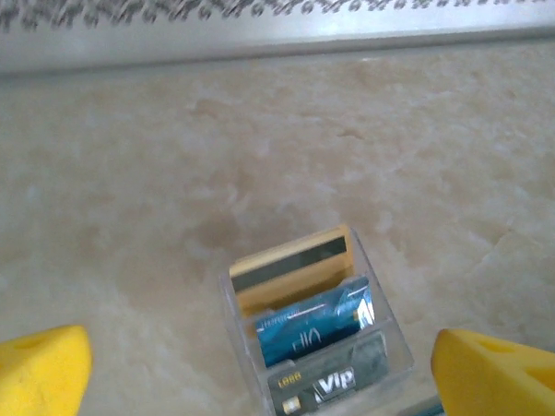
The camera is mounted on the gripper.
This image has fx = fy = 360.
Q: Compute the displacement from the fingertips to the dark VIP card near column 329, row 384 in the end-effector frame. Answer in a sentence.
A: The TCP reaches the dark VIP card near column 329, row 384 after a tool-frame translation of 1.8in to the right, 5.2in down and 3.7in forward.
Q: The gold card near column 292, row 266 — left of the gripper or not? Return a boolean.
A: False
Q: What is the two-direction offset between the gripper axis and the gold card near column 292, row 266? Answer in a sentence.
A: To center the gold card near column 292, row 266 on the tool axis, the gripper moves 0.8in to the right and 2.7in down.
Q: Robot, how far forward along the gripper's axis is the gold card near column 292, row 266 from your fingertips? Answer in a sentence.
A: The axial distance from the jaws to the gold card near column 292, row 266 is 5.4in.
